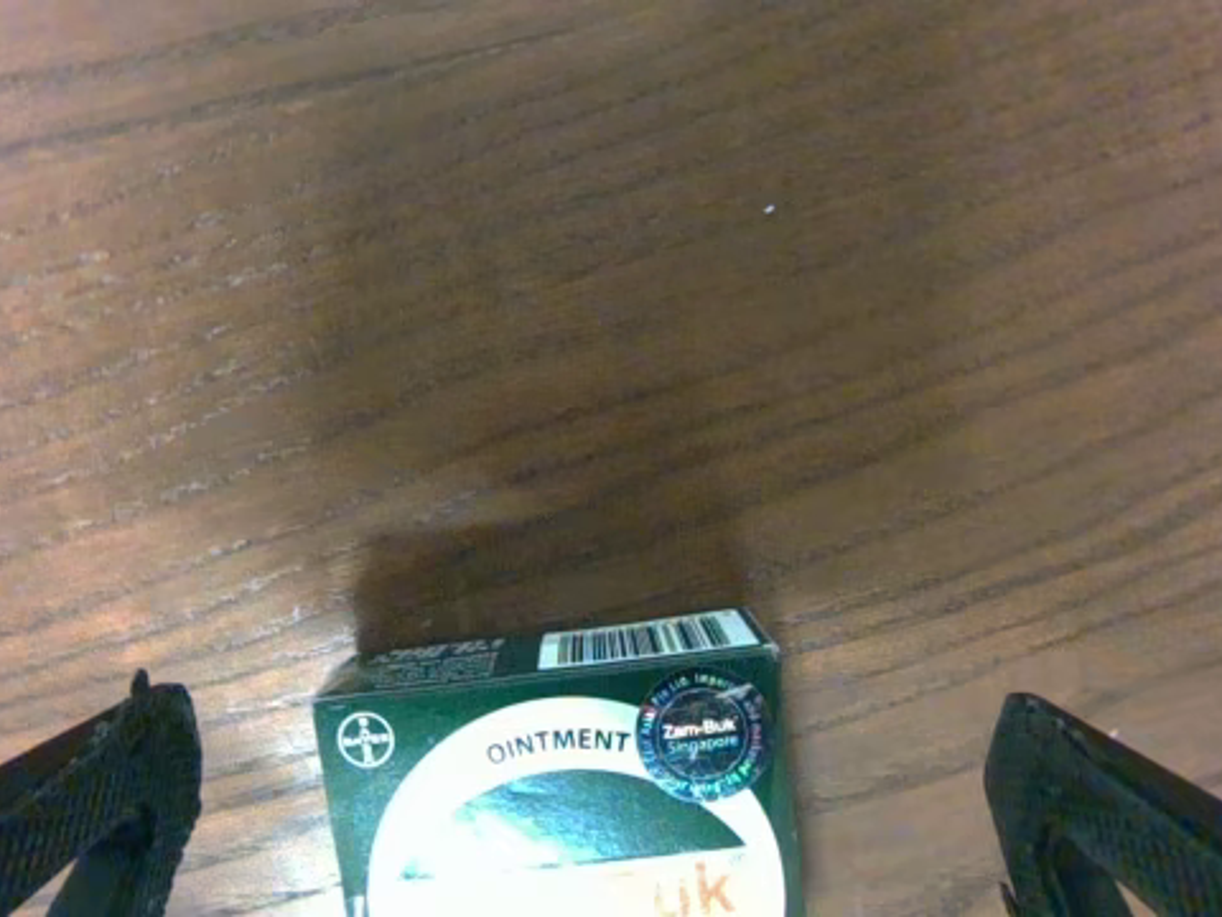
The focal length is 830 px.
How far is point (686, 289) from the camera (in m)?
0.13
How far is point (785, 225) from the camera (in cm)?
12.9
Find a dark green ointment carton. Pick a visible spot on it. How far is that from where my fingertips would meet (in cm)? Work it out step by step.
Where the fingertips would meet: pixel (589, 758), depth ≈ 9.5 cm
Dark green ointment carton: pixel (556, 762), depth ≈ 10.7 cm
Forward = object depth − fingertip depth = 10.7 − 9.5 = 1.2 cm
Right of the fingertips ≈ -0.4 cm
Down from the fingertips ≈ 0.5 cm
Distance = √(forward² + right² + down²) = √(1.2² + (-0.4)² + 0.5²) = 1.4 cm
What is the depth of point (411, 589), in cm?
13.3
